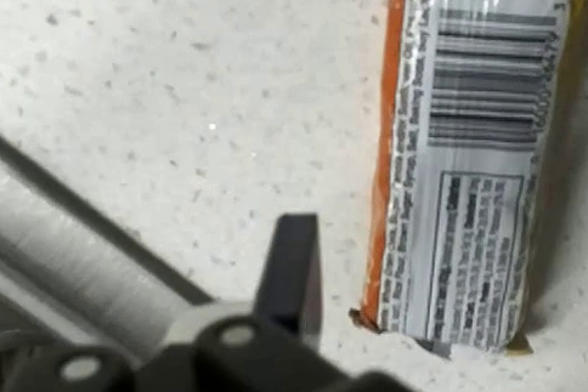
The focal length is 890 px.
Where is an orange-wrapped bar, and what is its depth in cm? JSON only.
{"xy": [471, 142], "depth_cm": 19.8}
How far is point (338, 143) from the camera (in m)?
0.230
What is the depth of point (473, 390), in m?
0.265
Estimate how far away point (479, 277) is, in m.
0.214
